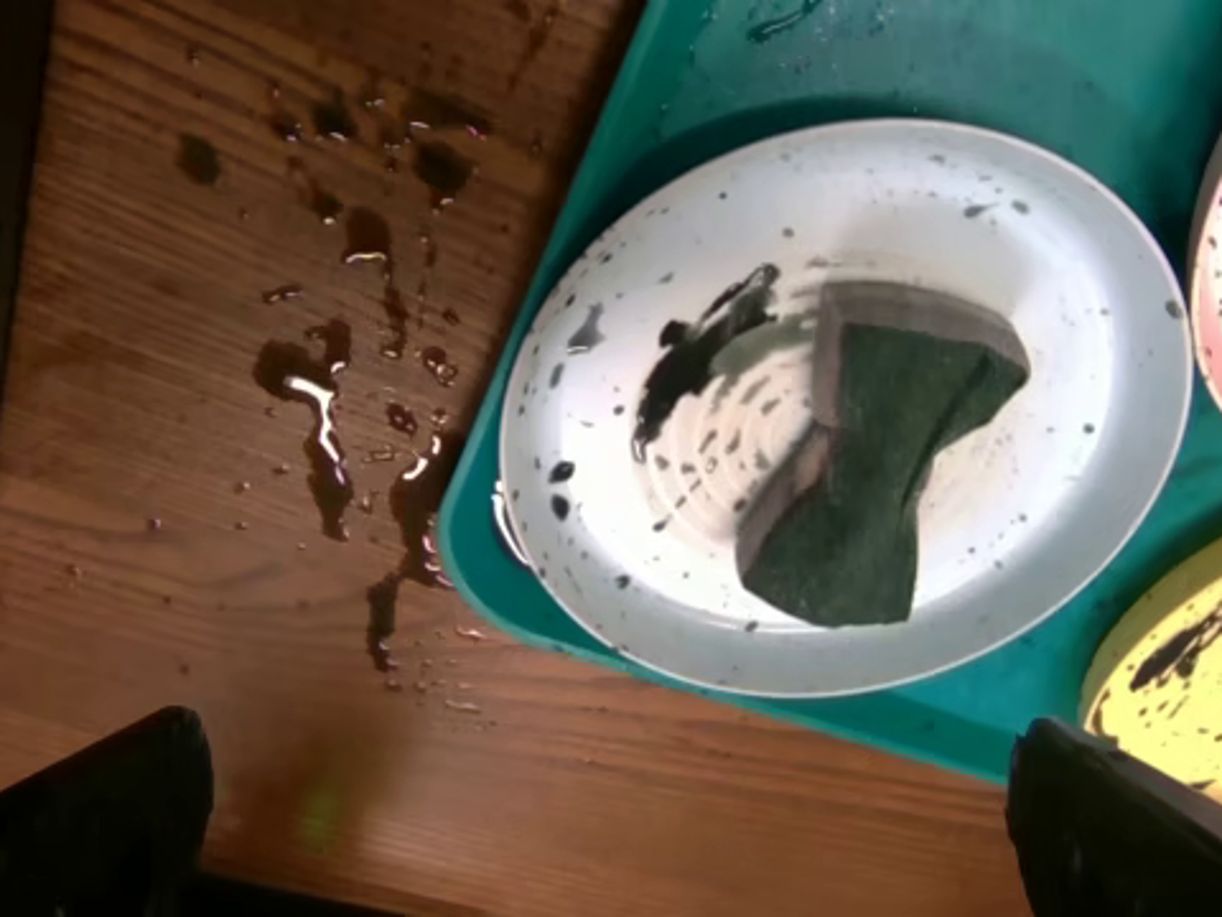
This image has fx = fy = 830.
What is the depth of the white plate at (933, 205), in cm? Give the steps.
Physical span ≈ 18.3 cm
Opposite edges: (515, 518), (1179, 297)
Span in pixels = √((1179 - 515)² + (518 - 297)²) = 700 px
Depth = focal length · physical span / span in pixels = 830 · 18.3 / 700 = 21.7 cm
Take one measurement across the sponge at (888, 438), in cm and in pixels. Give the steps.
Physical span ≈ 9.6 cm
Opposite edges: (824, 624), (938, 295)
Span in pixels = √((938 - 824)² + (624 - 295)²) = 348 px
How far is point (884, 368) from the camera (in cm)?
20.1
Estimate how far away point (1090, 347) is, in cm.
22.9
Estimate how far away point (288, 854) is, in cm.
37.5
